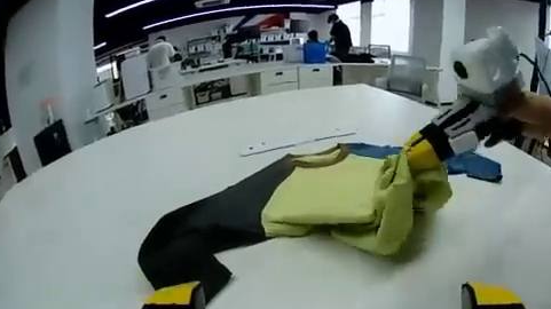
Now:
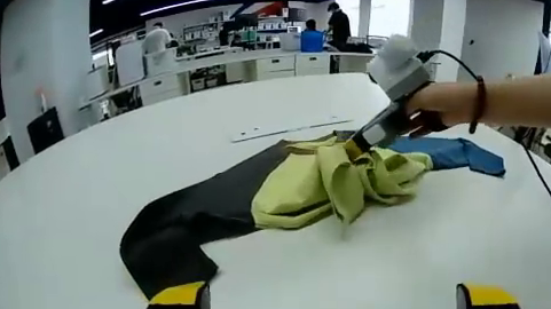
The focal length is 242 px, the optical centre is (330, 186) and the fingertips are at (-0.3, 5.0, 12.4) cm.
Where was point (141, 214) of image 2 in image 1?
[157, 225]
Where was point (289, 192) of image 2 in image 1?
[297, 203]
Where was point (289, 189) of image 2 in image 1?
[297, 200]
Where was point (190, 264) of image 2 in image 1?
[205, 271]
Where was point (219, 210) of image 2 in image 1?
[231, 220]
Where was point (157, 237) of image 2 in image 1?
[173, 247]
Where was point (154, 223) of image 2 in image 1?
[169, 234]
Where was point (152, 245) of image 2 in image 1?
[169, 254]
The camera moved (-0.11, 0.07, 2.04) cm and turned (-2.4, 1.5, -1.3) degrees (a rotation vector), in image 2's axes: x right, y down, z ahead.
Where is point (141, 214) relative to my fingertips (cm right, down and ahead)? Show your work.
Same point in image 1: (157, 225)
Lens distortion: too large to triangulate
Estimated depth: about 23.6 cm
Right of the camera: about -24.0 cm
Down from the camera: about 3.6 cm
Offset = (right, down, depth) - fingertips = (-24.0, 3.6, 23.6) - (-0.3, 5.0, 12.4) = (-23.7, -1.4, 11.2) cm
Would the fingertips close on that exact spot? no
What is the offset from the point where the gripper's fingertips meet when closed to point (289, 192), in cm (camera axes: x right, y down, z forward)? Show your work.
Same point in image 1: (297, 203)
Lens distortion: small
Corrected for the turn = (297, 203) rotated by (2.4, -1.5, 1.3) degrees = (290, 192)
Parallax in x = 290 - 289 = 1 px, too small to triangulate
Estimated depth: about 32.7 cm
Right of the camera = (x - centre x) * depth / focal length = (289 - 330) * 32.7 / 242 = -5.5 cm
Down from the camera = (y - centre y) * depth / focal length = (192 - 186) * 32.7 / 242 = 0.8 cm
Offset = (right, down, depth) - fingertips = (-5.5, 0.8, 32.7) - (-0.3, 5.0, 12.4) = (-5.2, -4.2, 20.3) cm
Would the fingertips close on that exact spot? no
